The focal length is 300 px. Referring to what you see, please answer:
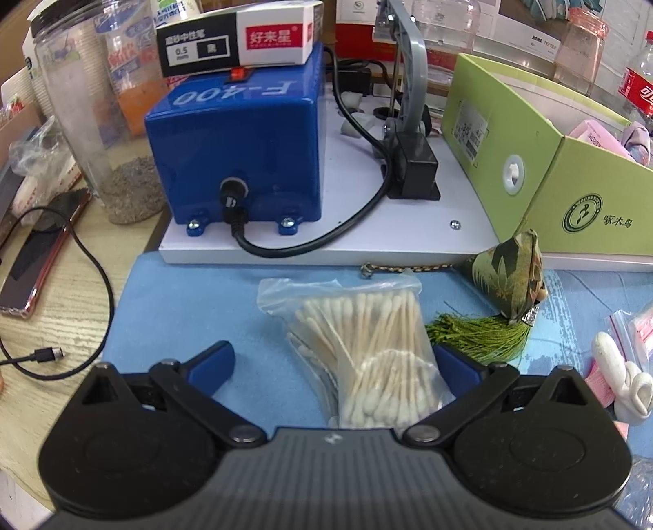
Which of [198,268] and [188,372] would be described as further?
[198,268]

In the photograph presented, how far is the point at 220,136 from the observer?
0.437 feet

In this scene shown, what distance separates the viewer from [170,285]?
16.7 cm

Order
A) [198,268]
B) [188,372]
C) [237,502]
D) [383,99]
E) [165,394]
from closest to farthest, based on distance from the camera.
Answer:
[237,502] < [165,394] < [188,372] < [198,268] < [383,99]

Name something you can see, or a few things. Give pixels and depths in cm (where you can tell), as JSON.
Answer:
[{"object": "green cardboard box", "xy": [551, 163], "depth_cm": 11.8}, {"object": "small plush bunny", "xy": [625, 379]}, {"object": "tassel", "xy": [510, 277], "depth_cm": 14.7}, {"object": "phone", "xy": [33, 261]}, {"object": "blue machine", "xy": [241, 139], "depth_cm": 13.6}]

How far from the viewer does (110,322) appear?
0.15 m

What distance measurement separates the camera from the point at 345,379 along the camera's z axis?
0.413 ft

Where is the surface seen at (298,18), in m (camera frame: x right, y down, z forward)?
(-0.021, -0.142, 0.125)

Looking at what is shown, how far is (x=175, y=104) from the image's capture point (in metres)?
0.12

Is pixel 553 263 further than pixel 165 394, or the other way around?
pixel 553 263

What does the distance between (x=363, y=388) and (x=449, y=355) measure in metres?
0.04

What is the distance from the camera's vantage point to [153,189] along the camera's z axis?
0.20m

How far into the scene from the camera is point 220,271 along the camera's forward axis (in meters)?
0.17

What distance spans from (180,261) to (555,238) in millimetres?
243

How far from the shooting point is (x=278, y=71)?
0.15 m

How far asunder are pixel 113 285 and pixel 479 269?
0.24 m

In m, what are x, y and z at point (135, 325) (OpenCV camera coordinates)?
(-0.119, 0.032, 0.150)

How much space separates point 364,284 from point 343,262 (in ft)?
0.06
